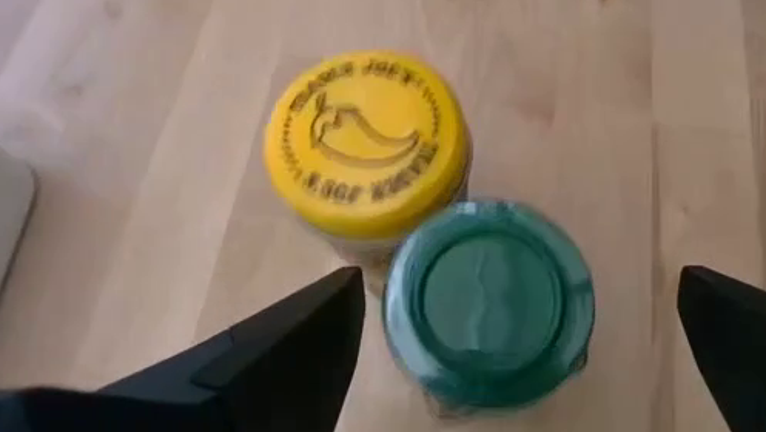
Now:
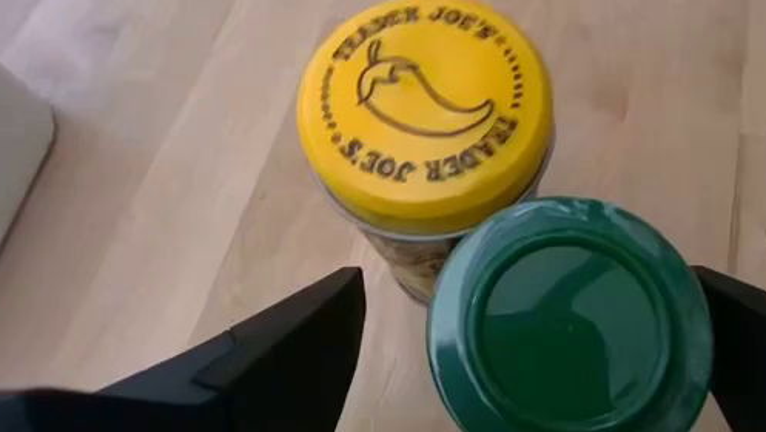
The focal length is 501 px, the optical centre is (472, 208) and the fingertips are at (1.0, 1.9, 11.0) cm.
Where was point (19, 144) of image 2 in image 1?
[6, 203]
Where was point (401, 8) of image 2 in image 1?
[340, 64]
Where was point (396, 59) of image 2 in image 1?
[340, 105]
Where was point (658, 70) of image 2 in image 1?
[578, 77]
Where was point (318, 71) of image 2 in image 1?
[278, 121]
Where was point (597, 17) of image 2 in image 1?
[520, 35]
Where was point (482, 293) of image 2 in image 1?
[421, 280]
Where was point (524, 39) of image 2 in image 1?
[439, 78]
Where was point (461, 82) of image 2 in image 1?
[392, 119]
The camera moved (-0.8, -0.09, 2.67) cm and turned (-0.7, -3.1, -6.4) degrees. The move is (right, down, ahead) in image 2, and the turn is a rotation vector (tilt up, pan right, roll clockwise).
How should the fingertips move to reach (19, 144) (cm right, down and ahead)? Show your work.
Same point in image 1: (6, 203)
Lens distortion: small
With the camera's turn undone = (6, 203) rotated by (0.7, 3.1, 6.4) degrees = (57, 149)
Disparity in x = 57 − 19 = 38 px
Pixels from centre = 57 − 472 = -415 px
Depth = (focal length × move right − pixels from centre × move ahead) / disparity = (501 × (-0.8) − (-415) × 2.67) / 38 = (-400.8 − (-1108.05)) / 38 = 707.25 / 38 = 18.6 cm
Right of the camera ≈ -17.1 cm
Down from the camera ≈ -2.4 cm
From the fingertips = (right, down, depth) − fingertips = (-17.1, -2.4, 18.6) − (1.0, 1.9, 11.0) = (-18.1, -4.3, 7.6) cm
Between the fingers? no
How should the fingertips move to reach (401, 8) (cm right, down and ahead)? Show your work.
Same point in image 1: (340, 64)
Lens distortion: small
With the camera's turn undone = (340, 64) rotated by (0.7, 3.1, 6.4) degrees = (385, 47)
Disparity in y = 47 − 8 = 39 px
Pixels from centre = 47 − 208 = -161 px
Depth = (focal length × move down − pixels from centre × move ahead) / disparity = (501 × (-0.09) − (-161) × 2.67) / 39 = (-45.09 − (-429.87)) / 39 = 384.78 / 39 = 9.9 cm
Right of the camera = (x − centre x) × depth / focal length = (401 − 472) × 9.9 / 501 = -1.4 cm
Down from the camera = (y − centre y) × depth / focal length = (8 − 208) × 9.9 / 501 = -4.0 cm
From the fingertips = (right, down, depth) − fingertips = (-1.4, -4.0, 9.9) − (1.0, 1.9, 11.0) = (-2.4, -5.9, -1.1) cm
Between the fingers? no
